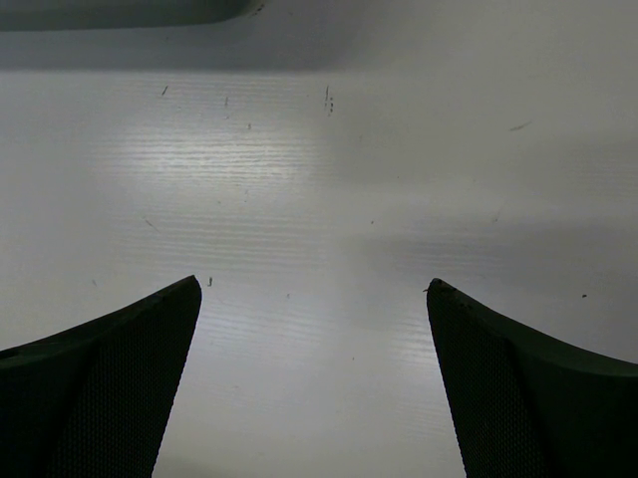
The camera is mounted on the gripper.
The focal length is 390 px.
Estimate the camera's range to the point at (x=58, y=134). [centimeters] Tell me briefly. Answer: Looking through the camera, the point at (x=58, y=134) is about 29.3 centimeters away.
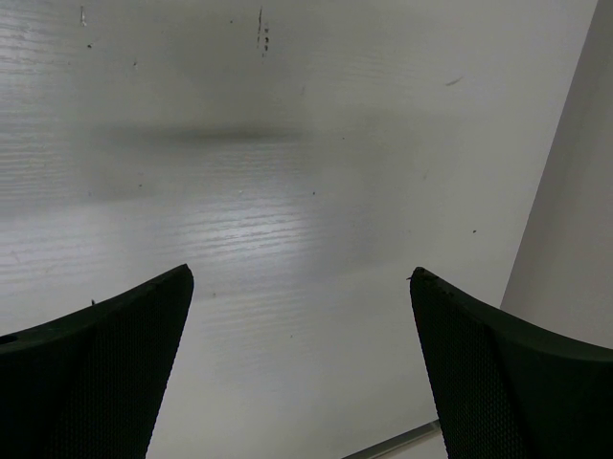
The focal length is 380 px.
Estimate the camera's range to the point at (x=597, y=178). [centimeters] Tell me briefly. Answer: Looking through the camera, the point at (x=597, y=178) is about 28.4 centimeters away.
